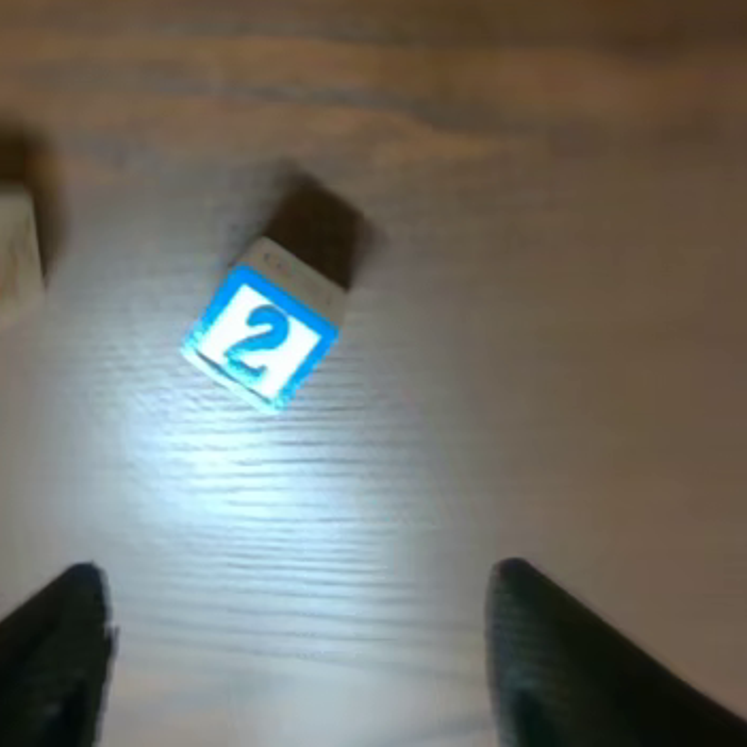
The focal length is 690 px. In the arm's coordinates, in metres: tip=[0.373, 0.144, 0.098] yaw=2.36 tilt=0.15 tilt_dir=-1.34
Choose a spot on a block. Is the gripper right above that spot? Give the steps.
Block: at (264, 333)
Where the gripper would land: (340, 353)
Error right in the picture ≈ -0.015 m
Error up in the picture ≈ 0.016 m
Picture right, in the arm's axes = (cos(yaw), sin(yaw)) = (cos(2.36), sin(2.36)) = (-0.710, 0.704)
Picture up, in the arm's axes = (-sin(yaw), cos(yaw)) = (-0.704, -0.710)
Move = error right × picture right + error up × picture up = -0.015 × (-0.710, 0.704) + 0.016 × (-0.704, -0.710) = (-0.001, -0.022) m
Goal = tip + move = (0.373, 0.144) + (-0.001, -0.022) = (0.372, 0.122) m
Distance to move = √((-0.001)² + (-0.022)²) = 0.022 m
Lined up (within 0.02 m)? 0.022 ≥ 0.02, so no
